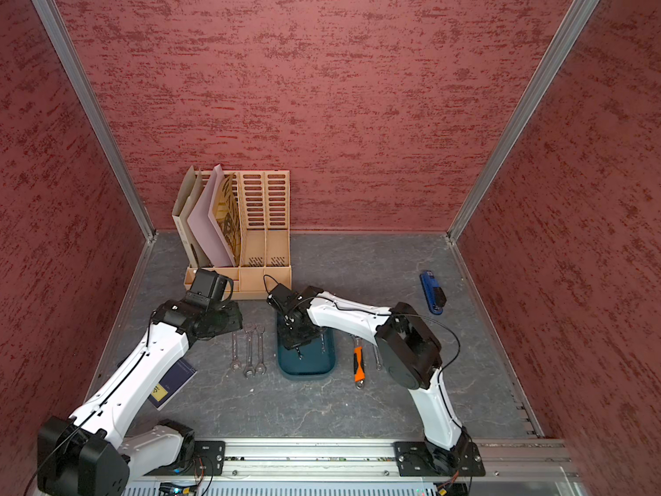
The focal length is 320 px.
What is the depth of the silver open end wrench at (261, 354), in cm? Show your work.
True span ≈ 11.2 cm
Edge pixels: (261, 335), (261, 374)
Apparent span = 374 − 335 = 39 px
Distance from the camera = focal length × true span ÷ apparent span = 320 × 11.2 ÷ 39 = 91.9 cm
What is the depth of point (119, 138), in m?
0.97
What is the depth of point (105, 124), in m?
0.93
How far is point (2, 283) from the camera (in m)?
0.62
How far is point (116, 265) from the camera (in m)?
1.05
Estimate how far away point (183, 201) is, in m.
0.88
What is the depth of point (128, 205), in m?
1.13
